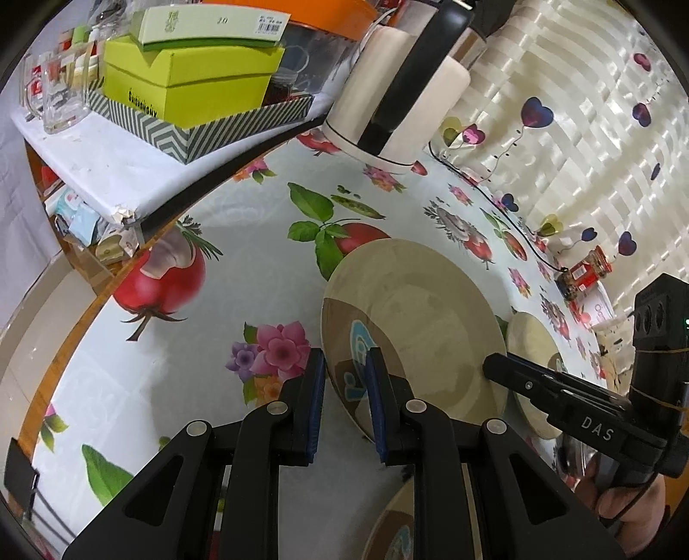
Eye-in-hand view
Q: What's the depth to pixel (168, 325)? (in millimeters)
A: Approximately 124 millimeters.
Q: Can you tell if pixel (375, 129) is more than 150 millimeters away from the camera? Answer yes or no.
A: Yes.
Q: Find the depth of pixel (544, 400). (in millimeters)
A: Looks like 111 millimeters.
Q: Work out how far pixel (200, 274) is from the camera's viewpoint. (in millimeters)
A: Somewhere near 148 millimeters.
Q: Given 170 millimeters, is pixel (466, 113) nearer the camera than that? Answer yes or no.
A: No.
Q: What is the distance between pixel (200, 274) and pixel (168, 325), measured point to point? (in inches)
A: Close to 1.5 inches.
